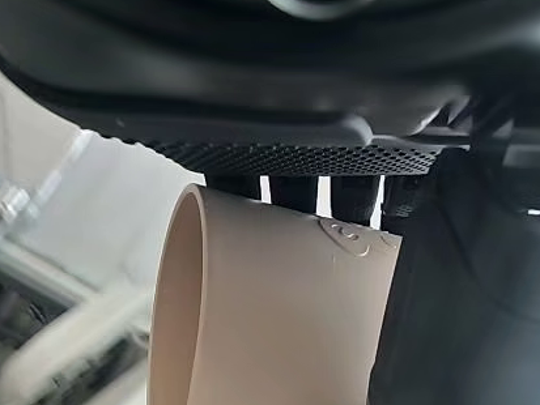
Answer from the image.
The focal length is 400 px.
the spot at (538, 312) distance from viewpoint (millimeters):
49
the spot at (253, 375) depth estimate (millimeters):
88
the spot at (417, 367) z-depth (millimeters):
63
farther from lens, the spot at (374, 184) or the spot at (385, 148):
spot at (374, 184)
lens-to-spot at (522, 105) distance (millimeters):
52
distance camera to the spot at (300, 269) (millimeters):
99
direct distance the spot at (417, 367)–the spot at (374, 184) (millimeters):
80
